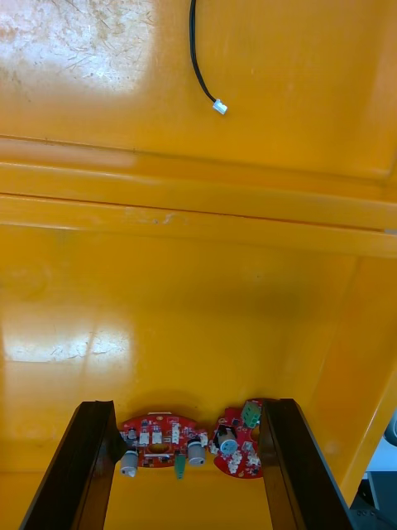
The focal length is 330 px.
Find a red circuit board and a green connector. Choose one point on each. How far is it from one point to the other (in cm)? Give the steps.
Red circuit board: at (146, 435), depth ≈ 28.5 cm
Green connector: at (250, 415), depth ≈ 28.9 cm
Difference in the image plane ≈ 9.3 cm
Depth difference = 28.9 − 28.5 = 0.4 cm
Straight-line distance = √(difference in the image plane² + depth difference²) = √(9.3² + 0.4²) = 9.3 cm
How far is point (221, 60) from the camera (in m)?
0.193
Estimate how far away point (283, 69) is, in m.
0.198
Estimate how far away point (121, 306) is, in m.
0.249
